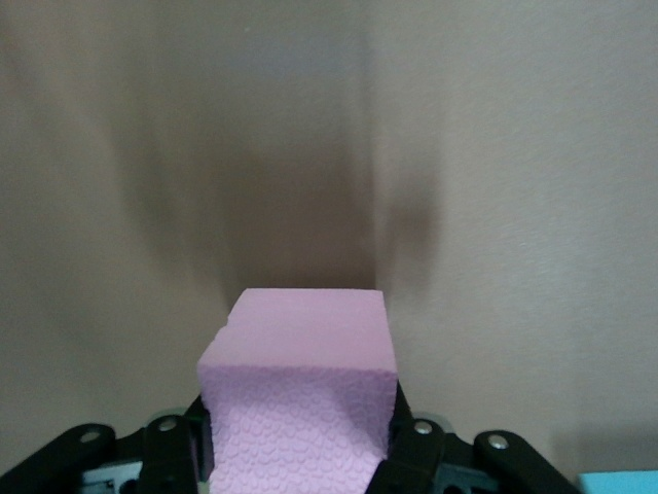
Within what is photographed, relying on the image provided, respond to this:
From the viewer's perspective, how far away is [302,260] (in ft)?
0.616

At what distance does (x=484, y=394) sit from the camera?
0.189 metres

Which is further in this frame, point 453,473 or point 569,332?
point 569,332

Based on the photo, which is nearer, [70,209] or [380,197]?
[380,197]

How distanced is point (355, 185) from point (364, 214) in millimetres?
13

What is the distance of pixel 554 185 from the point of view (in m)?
0.156

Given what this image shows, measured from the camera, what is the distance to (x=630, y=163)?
5.85 inches

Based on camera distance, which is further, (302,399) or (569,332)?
(569,332)

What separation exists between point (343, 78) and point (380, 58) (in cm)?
1.6

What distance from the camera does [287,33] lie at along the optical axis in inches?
6.33

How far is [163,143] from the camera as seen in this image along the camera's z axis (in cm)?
18.5

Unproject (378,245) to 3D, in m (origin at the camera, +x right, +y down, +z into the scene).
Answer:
(0.021, -0.003, 0.178)

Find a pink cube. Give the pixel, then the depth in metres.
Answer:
(298, 402), 0.115 metres

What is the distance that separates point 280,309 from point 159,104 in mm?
111

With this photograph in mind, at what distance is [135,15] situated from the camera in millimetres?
171

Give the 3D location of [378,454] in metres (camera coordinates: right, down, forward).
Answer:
(0.014, 0.061, 0.119)

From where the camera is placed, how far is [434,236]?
172 millimetres

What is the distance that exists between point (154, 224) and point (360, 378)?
13.8 centimetres
